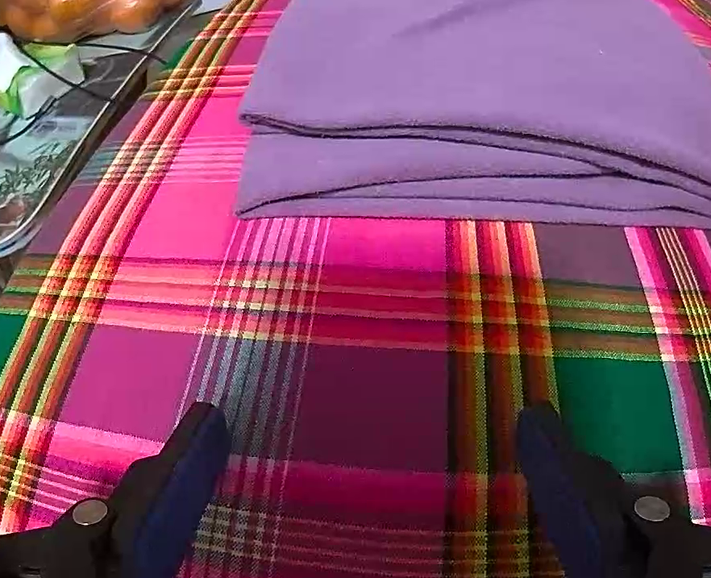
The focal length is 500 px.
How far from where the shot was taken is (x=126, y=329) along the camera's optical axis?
144mm

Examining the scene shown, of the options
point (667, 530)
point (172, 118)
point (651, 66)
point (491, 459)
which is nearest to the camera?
point (667, 530)

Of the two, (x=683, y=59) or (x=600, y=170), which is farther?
(x=683, y=59)

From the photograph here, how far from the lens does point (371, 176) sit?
163 mm

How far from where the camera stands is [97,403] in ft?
0.42

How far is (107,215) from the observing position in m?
0.18

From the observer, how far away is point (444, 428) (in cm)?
12.3

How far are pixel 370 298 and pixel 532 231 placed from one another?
0.06m

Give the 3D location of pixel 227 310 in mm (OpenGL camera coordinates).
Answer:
(-39, -7, -148)

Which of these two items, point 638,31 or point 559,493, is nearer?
point 559,493

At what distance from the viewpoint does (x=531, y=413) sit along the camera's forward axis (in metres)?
0.10

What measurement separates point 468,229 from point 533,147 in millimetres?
37

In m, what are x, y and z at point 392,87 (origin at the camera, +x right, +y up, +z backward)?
(0.013, 0.072, -0.167)

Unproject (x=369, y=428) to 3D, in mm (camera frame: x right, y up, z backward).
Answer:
(3, -36, -124)

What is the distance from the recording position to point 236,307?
0.488 ft

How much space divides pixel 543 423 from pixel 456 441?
0.094ft

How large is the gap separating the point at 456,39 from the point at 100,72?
0.54 m

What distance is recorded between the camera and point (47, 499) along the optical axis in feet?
0.36

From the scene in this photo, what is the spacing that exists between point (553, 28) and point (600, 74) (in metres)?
0.04

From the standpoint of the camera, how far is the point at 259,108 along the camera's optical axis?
0.17 meters

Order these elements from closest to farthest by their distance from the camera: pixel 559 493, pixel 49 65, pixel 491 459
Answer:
pixel 559 493 < pixel 491 459 < pixel 49 65

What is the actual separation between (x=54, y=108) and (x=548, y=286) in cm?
58.4
